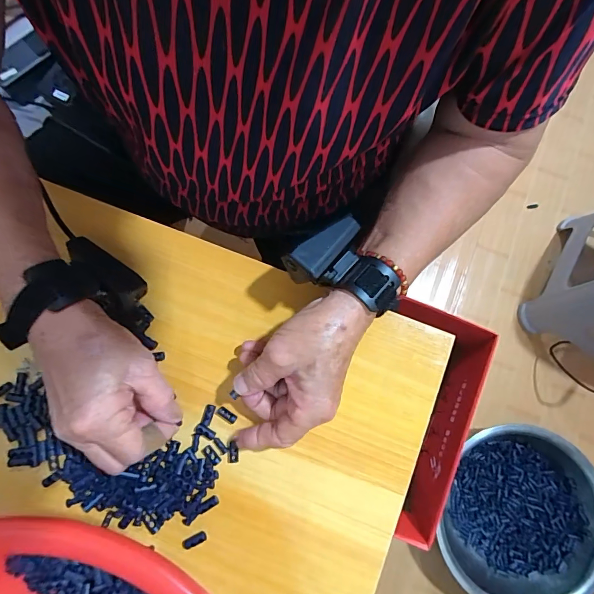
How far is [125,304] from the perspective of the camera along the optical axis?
0.326 metres

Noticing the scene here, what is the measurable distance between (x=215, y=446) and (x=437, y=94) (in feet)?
1.137

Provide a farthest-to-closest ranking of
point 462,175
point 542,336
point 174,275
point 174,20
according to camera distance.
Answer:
point 542,336
point 174,275
point 462,175
point 174,20

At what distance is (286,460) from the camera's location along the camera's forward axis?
34.7 cm

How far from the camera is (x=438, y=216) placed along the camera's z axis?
30.6 centimetres

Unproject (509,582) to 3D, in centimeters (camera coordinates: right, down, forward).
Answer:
(43.1, 57.8, 76.5)

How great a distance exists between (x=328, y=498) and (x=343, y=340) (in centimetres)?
15.7

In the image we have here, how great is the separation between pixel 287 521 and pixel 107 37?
1.313 ft

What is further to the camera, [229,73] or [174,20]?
[229,73]

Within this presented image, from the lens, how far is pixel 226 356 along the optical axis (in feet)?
1.191

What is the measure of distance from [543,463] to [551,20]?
2.812ft

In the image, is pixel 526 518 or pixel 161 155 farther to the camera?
pixel 526 518

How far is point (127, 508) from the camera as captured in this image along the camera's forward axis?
1.091ft

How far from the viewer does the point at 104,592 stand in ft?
0.967

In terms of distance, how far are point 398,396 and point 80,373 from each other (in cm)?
26.9

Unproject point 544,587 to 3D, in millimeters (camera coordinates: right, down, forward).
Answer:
(488, 572, 743)

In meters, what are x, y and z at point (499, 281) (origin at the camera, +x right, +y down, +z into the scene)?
(0.480, -0.038, 0.894)

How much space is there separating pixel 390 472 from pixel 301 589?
12.7cm

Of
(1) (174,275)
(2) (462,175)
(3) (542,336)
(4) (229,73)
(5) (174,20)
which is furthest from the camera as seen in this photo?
(3) (542,336)

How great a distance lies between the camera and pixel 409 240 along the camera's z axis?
30.7cm

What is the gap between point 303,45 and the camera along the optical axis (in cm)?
22.1

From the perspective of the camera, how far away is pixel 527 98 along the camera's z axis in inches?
10.20

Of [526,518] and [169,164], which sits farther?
[526,518]
